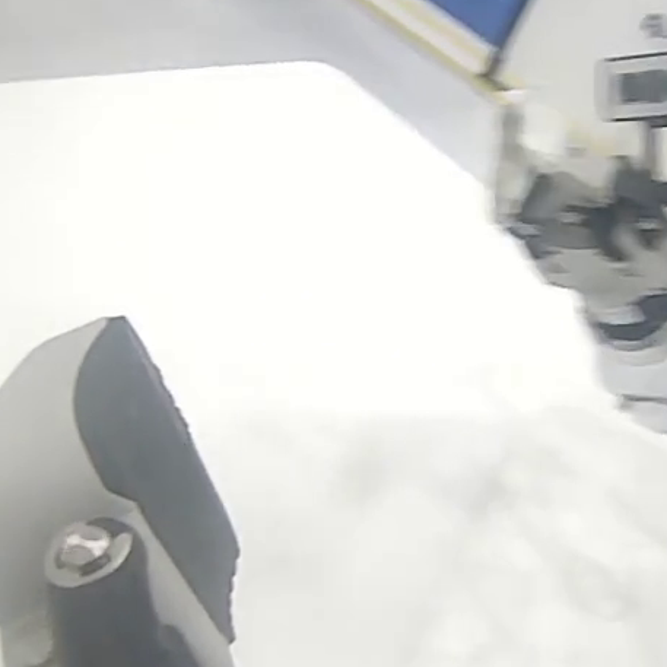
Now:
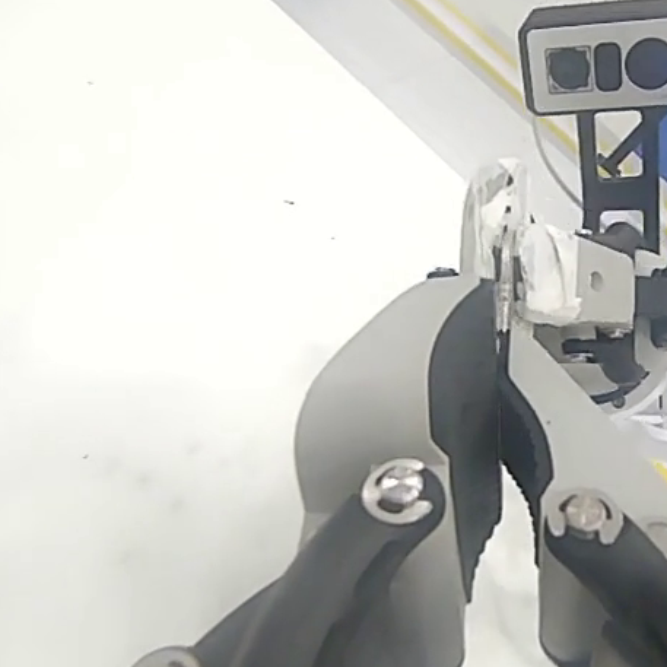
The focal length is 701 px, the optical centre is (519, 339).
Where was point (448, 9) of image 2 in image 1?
[575, 128]
